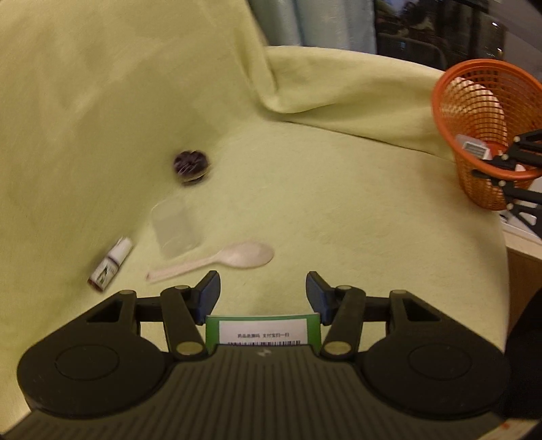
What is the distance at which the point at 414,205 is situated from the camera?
0.338 meters

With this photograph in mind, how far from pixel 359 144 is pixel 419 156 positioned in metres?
0.122

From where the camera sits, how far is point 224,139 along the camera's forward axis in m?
0.472

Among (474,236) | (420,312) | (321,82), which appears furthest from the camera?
(321,82)

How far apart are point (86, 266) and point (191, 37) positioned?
0.375 metres

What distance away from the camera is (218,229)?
0.334 meters

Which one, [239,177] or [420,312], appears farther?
[239,177]

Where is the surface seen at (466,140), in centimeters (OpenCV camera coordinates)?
(27.7, -10.4, 26.4)

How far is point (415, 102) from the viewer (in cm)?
37.2

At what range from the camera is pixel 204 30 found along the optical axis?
0.333 m

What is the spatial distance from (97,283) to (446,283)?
0.428 meters

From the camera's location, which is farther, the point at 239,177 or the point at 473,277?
the point at 239,177

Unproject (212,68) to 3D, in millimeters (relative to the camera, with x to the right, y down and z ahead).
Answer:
(-100, -258, 387)

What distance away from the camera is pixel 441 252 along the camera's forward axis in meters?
0.276

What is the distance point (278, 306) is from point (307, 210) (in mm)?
144

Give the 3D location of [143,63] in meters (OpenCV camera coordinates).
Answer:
(-0.171, -0.206, 0.268)

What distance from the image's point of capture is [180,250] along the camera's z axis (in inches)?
12.30

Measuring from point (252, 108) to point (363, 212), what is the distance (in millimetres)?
324

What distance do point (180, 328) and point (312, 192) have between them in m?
0.323

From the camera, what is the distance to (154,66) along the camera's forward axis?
0.285 meters

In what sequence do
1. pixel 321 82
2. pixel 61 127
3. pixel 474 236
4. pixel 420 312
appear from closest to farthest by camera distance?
pixel 420 312 → pixel 61 127 → pixel 474 236 → pixel 321 82

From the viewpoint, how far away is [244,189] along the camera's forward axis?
38.7 cm

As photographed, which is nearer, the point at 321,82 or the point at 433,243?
the point at 433,243
